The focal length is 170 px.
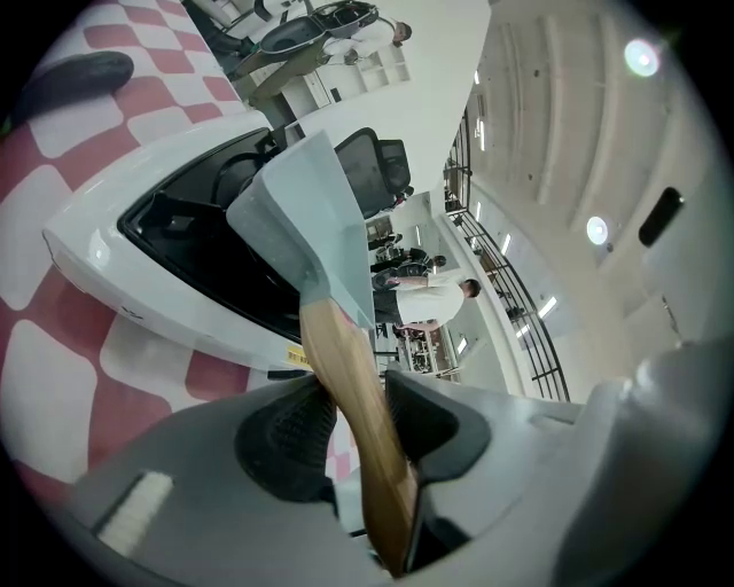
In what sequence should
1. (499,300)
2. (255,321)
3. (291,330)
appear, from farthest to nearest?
1. (499,300)
2. (291,330)
3. (255,321)

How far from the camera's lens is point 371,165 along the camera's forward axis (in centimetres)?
89.2

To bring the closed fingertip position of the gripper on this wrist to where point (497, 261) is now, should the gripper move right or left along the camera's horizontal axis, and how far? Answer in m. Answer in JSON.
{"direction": "right", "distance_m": 3.506}

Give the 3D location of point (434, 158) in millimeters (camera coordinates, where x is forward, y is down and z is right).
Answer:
(2567, -2415, 1275)

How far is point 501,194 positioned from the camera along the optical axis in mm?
4989

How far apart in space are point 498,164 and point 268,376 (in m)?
8.332

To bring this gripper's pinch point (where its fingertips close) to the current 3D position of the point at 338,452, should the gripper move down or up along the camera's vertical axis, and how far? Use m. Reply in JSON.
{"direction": "down", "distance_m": 0.265}

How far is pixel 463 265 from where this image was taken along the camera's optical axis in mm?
3851

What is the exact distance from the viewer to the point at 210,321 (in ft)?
0.252

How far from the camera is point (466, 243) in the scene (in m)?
4.086

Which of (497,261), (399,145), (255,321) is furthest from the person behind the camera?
(497,261)

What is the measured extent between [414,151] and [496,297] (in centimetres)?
326.8

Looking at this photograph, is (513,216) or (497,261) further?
(513,216)

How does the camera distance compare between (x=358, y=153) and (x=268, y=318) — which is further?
(x=358, y=153)

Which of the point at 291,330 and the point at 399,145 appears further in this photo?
the point at 399,145

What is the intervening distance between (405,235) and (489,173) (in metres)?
4.366

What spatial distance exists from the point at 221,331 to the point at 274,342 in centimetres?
4.6

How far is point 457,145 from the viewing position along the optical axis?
356.3 centimetres

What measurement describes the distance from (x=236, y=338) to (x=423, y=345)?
4.122 meters

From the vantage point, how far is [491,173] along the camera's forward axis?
200.86 inches

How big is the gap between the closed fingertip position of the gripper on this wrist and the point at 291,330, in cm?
8.4

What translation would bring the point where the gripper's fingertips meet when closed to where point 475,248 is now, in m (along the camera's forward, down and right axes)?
(4.438, -1.339, 3.299)

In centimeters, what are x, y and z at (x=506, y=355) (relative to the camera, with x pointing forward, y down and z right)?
(266.3, 124.3, 273.4)

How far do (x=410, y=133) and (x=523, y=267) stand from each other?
5980 millimetres

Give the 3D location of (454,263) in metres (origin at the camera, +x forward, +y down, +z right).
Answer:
(4.243, -0.751, 2.401)

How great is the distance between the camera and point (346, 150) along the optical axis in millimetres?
802

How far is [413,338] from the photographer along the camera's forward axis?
3.686m
